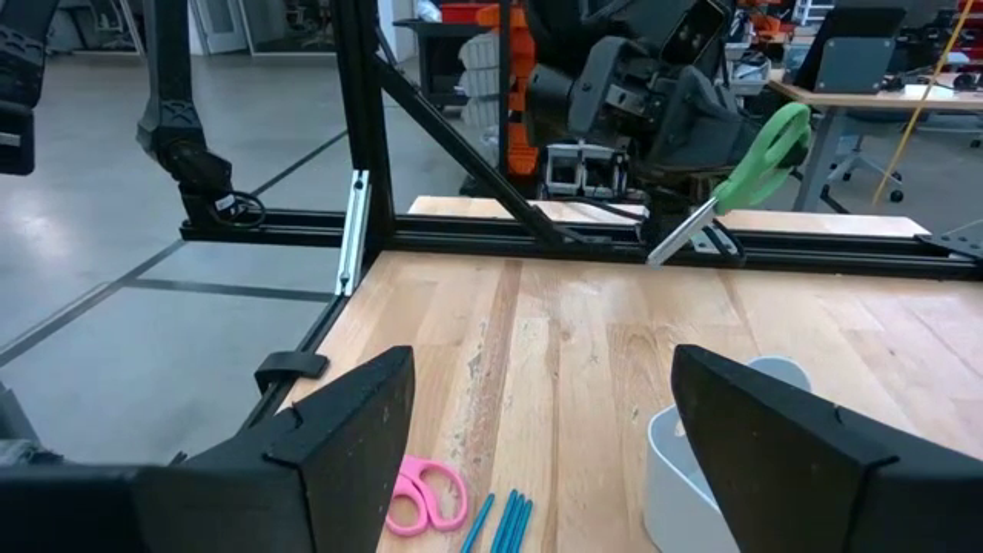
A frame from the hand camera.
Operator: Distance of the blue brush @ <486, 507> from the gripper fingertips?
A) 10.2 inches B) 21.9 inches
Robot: A
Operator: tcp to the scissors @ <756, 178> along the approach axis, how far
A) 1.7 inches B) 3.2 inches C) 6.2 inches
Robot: C
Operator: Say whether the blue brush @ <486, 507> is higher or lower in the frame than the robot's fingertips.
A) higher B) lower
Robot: B
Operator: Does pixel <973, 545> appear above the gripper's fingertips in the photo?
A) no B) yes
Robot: A
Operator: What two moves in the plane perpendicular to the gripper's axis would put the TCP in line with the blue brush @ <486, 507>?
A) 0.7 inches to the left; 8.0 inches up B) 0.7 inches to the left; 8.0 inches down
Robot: B
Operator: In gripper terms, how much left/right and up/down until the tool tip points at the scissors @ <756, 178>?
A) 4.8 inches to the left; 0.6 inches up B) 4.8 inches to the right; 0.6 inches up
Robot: B
